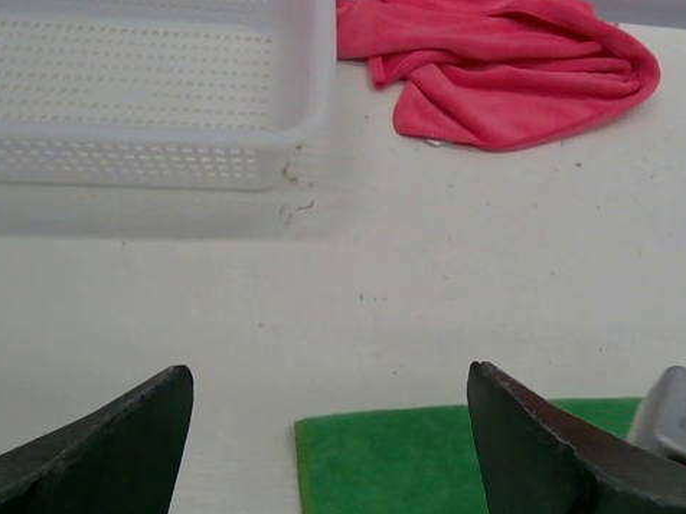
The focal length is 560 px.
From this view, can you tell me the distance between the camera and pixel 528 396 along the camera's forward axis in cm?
11.3

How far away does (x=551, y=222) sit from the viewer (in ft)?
1.564

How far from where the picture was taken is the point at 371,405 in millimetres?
385

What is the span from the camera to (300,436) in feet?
1.201

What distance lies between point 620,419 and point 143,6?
549 mm

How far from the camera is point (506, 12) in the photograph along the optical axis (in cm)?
56.6

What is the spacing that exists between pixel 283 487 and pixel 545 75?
0.433 metres

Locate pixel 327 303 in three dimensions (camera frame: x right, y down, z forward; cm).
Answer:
(-1.1, 3.5, 42.0)

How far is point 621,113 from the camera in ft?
1.755

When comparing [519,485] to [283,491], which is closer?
[519,485]

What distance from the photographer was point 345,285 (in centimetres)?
42.9

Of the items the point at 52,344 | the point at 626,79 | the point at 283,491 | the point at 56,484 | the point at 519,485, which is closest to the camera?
the point at 56,484

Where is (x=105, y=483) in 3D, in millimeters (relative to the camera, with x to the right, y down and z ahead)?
(-40, 39, 95)

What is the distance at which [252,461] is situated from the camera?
35.9 centimetres

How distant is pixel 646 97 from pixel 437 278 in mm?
295

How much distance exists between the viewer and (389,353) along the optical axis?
405mm

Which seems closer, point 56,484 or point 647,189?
point 56,484

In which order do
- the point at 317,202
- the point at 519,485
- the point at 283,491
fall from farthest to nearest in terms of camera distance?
the point at 317,202, the point at 283,491, the point at 519,485

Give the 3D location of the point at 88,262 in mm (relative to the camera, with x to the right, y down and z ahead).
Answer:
(-187, 4, 418)

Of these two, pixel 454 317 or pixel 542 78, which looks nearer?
pixel 454 317

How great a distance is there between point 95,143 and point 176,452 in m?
0.290

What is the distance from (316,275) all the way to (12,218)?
23.3 cm

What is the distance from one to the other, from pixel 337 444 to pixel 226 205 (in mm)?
207
